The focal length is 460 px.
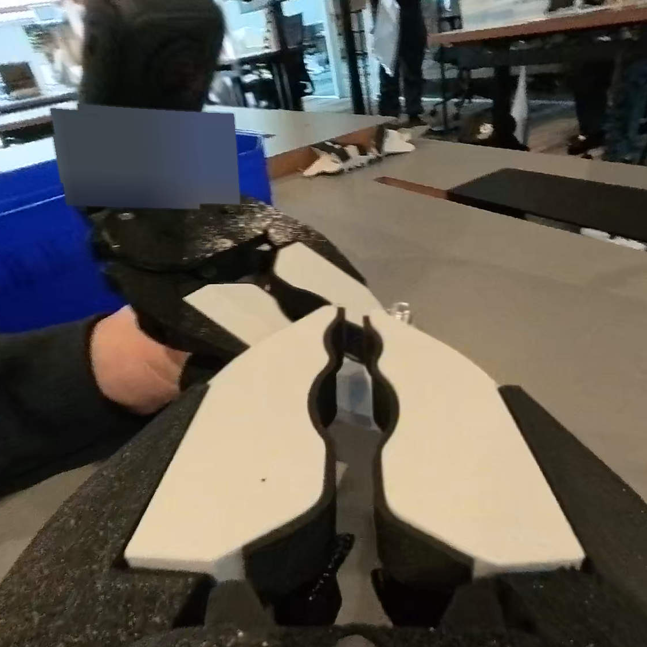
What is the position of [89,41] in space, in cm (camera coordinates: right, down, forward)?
(-7.5, -9.0, 16.1)

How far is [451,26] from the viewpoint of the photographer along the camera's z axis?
4358 millimetres

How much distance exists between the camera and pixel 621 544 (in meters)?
0.060

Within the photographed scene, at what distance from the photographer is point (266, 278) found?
221 mm

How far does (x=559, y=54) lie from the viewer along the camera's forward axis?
5.369ft

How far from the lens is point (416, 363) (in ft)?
0.328

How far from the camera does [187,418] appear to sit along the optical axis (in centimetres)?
8.7

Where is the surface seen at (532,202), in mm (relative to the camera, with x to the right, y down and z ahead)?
(204, -115, 442)

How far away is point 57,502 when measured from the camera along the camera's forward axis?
233 millimetres

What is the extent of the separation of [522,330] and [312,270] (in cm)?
14.6

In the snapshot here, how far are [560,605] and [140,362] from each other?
20.7 cm

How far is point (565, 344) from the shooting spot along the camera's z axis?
25.4 centimetres

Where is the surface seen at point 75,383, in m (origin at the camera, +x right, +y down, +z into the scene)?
(-0.120, 0.031, 0.235)

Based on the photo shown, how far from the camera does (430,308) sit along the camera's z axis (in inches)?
12.43
